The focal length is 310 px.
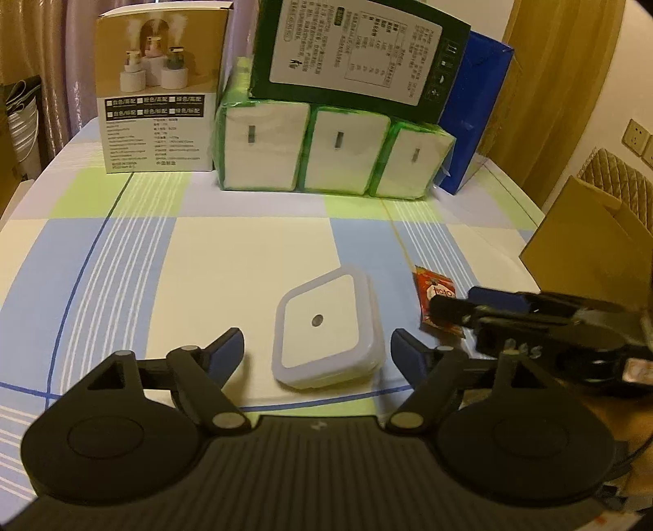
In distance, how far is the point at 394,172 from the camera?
1.066 feet

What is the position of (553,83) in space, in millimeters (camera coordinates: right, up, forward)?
(588, 439, 496)

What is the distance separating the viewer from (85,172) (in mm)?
272

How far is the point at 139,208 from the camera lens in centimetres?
25.3

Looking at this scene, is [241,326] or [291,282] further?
[291,282]

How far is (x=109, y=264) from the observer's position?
0.203m

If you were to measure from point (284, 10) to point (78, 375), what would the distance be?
1.008 ft

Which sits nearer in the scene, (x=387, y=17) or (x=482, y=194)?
(x=387, y=17)

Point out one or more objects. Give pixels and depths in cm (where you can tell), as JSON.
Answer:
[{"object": "tablecloth", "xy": [244, 261], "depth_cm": 23.9}, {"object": "white square plastic night-light", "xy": [326, 332]}]

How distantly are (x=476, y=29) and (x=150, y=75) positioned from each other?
679 mm

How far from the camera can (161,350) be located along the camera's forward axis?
17.1cm

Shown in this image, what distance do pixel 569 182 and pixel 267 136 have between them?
1.074 ft

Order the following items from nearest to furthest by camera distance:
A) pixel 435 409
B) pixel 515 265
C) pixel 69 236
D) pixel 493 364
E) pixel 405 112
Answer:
1. pixel 435 409
2. pixel 493 364
3. pixel 69 236
4. pixel 405 112
5. pixel 515 265

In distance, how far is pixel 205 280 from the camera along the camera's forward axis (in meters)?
0.217

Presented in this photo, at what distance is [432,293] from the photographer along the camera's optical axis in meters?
0.239

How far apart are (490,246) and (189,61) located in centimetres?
38.9

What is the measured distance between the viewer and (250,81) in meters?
0.230

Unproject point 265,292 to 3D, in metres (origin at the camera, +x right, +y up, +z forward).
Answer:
(-0.040, -0.025, 0.223)
